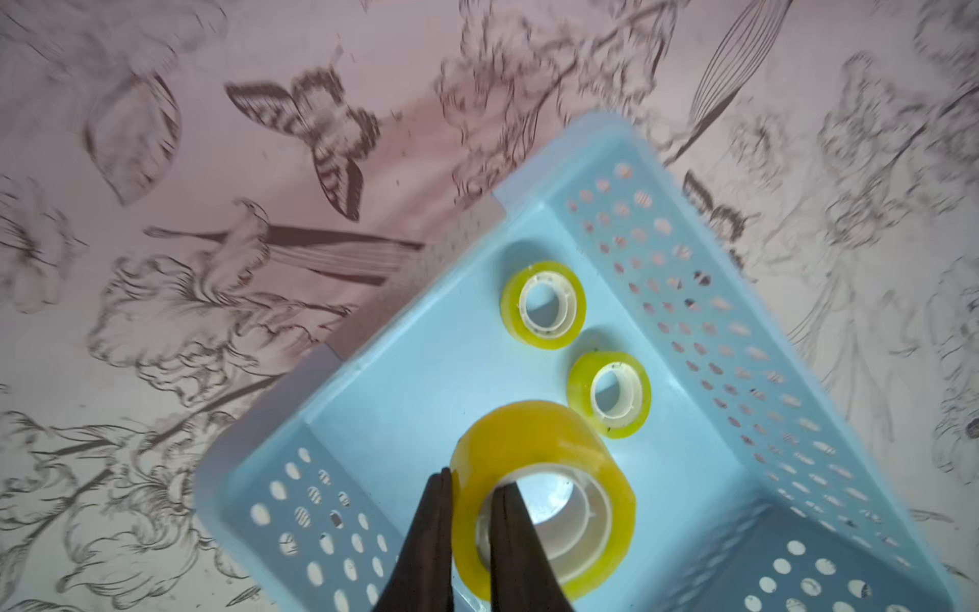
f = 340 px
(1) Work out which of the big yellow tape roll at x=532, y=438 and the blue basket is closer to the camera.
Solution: the big yellow tape roll
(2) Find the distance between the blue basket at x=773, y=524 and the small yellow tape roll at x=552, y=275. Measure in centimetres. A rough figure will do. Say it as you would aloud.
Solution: twenty-three centimetres
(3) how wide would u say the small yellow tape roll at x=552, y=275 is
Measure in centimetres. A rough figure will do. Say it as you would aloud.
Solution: five centimetres
